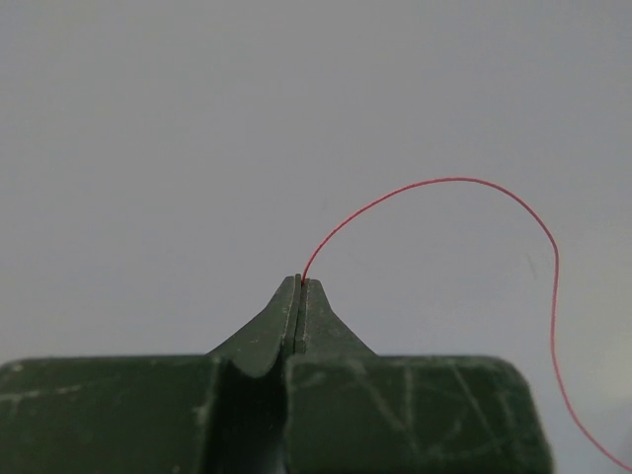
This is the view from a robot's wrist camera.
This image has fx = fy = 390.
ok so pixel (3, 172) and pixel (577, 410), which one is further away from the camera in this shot Pixel (577, 410).
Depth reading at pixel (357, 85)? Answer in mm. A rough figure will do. 321 mm.
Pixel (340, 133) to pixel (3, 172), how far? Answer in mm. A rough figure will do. 251 mm.
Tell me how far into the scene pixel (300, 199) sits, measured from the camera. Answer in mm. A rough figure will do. 324 mm.
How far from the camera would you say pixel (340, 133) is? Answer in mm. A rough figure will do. 323 mm.
